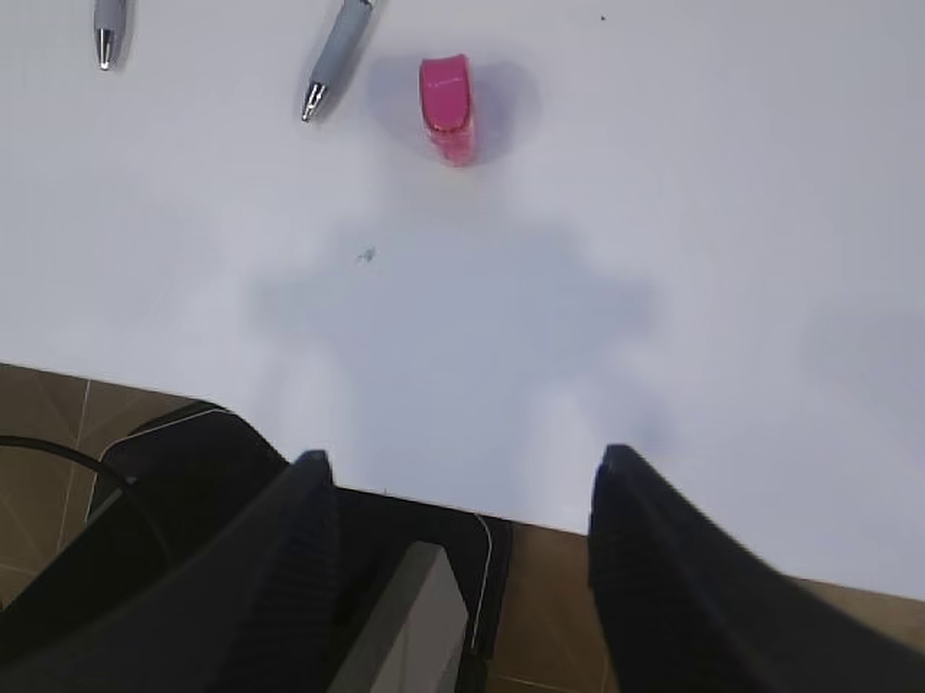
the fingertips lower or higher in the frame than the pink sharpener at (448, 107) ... Lower.
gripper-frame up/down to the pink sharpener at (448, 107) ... Up 36 mm.
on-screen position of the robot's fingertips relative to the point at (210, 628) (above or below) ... Above.
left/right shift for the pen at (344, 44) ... Left 43 mm.
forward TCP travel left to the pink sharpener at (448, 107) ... 172 mm.
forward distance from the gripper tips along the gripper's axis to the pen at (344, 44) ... 221 mm.
